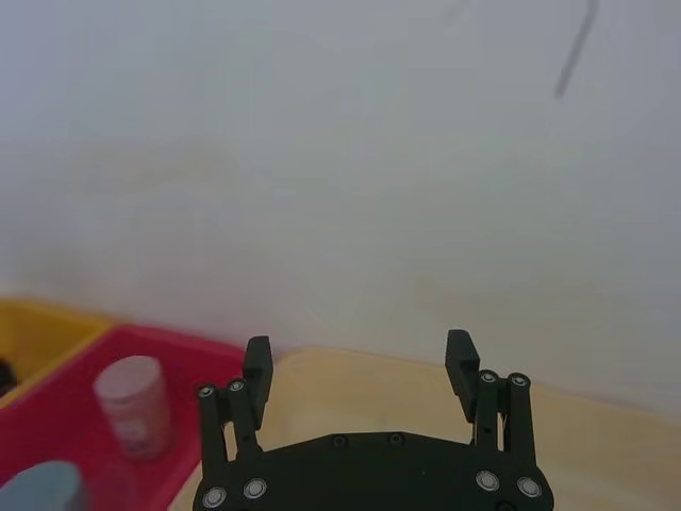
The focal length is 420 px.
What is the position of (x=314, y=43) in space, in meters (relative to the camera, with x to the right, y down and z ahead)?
(-0.019, -0.144, 0.283)

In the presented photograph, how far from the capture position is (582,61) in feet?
0.793

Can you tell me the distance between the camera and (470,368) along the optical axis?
6.22 inches

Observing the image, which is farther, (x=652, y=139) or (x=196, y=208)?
(x=196, y=208)

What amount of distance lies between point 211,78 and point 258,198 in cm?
9.9

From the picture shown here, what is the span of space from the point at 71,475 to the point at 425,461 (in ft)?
0.870

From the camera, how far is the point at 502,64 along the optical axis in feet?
0.837

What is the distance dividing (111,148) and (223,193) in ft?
0.378

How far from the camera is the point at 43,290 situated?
488mm

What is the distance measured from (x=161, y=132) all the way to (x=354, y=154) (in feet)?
0.557

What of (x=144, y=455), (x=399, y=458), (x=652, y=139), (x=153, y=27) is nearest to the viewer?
(x=399, y=458)

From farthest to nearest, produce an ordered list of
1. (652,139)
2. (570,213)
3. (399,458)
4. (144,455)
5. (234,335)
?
(234,335), (144,455), (570,213), (652,139), (399,458)

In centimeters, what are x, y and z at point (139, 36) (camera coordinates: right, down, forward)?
(-15.5, -16.8, 31.8)

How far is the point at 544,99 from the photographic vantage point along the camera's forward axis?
0.843 ft

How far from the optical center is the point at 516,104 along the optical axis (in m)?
0.263

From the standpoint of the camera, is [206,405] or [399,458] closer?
[399,458]

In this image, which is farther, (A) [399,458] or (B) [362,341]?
(B) [362,341]

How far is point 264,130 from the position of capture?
323mm

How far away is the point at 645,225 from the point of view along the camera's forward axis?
10.69 inches

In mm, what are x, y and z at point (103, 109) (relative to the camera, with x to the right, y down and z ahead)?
(-206, -127, 358)

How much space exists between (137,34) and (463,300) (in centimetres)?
32.8

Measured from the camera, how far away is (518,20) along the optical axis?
0.242 m

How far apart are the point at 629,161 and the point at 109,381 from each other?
0.413 m
